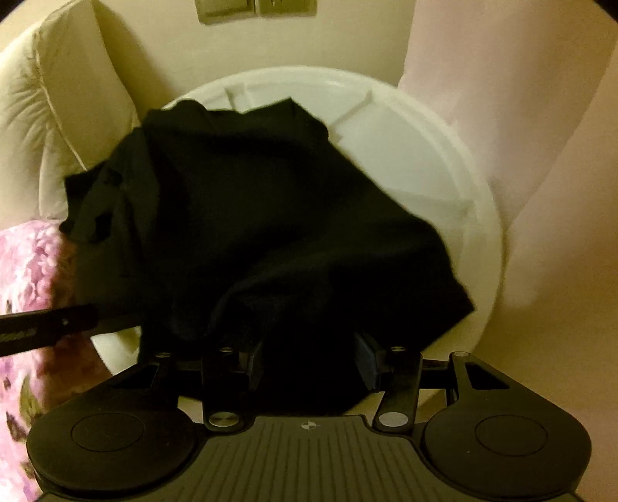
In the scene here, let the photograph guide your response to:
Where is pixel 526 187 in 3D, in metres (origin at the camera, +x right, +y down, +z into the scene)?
(0.170, -0.060, 0.172)

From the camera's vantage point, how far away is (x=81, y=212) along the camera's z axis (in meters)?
0.274

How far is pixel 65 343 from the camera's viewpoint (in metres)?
0.288

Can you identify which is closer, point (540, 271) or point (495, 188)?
point (540, 271)

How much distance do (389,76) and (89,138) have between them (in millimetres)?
505

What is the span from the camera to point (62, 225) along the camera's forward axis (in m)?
0.324

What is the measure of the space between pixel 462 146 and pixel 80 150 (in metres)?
0.541

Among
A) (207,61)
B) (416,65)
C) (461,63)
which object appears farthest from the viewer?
(207,61)

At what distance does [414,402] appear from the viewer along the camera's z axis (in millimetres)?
63

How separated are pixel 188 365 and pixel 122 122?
1.707 feet

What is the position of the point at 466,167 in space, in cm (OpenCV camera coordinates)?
(16.7, -10.1, 25.9)

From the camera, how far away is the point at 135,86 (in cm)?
39.5

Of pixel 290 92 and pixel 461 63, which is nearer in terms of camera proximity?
pixel 461 63

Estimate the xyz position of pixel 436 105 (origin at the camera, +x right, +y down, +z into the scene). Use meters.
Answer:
(0.151, -0.185, 0.278)

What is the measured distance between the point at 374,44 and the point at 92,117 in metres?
0.466

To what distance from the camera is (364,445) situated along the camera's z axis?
4.9 centimetres

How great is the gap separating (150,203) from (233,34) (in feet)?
1.044

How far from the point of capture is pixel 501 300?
0.205 meters

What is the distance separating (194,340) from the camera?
0.657ft

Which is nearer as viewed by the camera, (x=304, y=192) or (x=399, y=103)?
(x=304, y=192)

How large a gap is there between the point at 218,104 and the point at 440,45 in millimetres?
294

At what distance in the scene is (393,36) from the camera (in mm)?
320

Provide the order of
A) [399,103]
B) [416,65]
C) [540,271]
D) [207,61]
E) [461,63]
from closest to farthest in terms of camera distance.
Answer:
[540,271]
[461,63]
[416,65]
[399,103]
[207,61]
